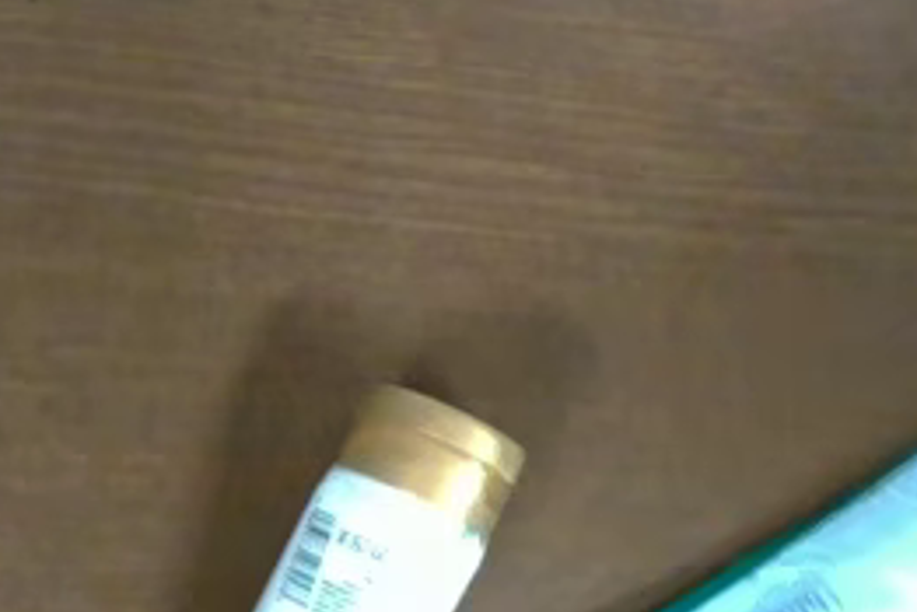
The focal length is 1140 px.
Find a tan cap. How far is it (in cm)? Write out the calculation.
Pixel: (428, 449)
Edges: (359, 416), (510, 491)
Span in pixels = sqrt((510 - 359)**2 + (491 - 416)**2) = 169 px
True span ~ 4.5 cm
Depth = focal length * true span / span in pixels = 1140 * 4.5 / 169 = 30.4 cm
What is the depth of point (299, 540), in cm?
30.6
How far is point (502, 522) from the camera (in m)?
0.34
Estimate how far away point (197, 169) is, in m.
0.34
